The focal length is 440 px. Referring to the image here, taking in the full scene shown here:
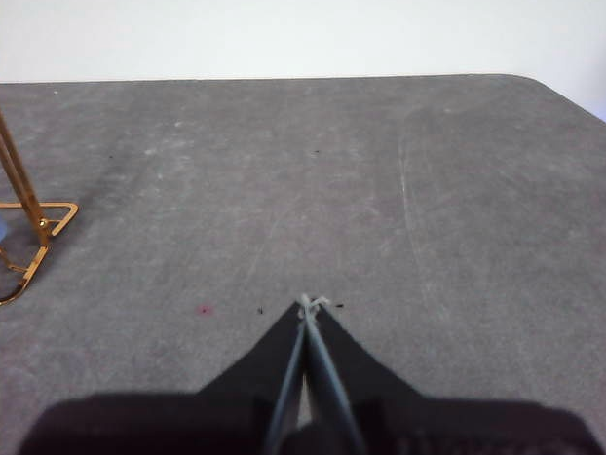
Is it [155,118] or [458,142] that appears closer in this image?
[458,142]

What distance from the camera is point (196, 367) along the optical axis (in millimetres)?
252

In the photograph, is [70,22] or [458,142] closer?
[458,142]

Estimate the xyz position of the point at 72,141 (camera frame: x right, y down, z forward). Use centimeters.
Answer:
(-26.3, -9.8, 50.8)

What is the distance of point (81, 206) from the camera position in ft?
1.29

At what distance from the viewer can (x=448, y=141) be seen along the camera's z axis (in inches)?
19.96

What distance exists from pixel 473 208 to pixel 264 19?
0.46 m

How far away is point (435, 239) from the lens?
351 mm

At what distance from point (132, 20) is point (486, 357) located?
660 mm

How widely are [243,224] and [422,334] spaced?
0.17 metres

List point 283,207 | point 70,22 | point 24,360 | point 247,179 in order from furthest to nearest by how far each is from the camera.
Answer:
1. point 70,22
2. point 247,179
3. point 283,207
4. point 24,360

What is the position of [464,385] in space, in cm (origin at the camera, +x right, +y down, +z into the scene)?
(8.9, 8.7, 24.2)

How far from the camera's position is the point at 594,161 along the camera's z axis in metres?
0.47

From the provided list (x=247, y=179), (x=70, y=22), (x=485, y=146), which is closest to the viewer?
(x=247, y=179)

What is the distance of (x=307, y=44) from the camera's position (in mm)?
690

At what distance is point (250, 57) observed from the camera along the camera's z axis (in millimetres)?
696

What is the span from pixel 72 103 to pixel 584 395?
2.146 ft

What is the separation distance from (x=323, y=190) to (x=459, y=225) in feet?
0.41

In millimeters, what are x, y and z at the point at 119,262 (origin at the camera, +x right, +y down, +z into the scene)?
(-136, 26, 330)

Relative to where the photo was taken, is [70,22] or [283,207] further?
[70,22]

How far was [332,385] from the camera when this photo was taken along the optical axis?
0.284 feet

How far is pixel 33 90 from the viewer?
65.9 centimetres

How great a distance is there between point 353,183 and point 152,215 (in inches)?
7.36
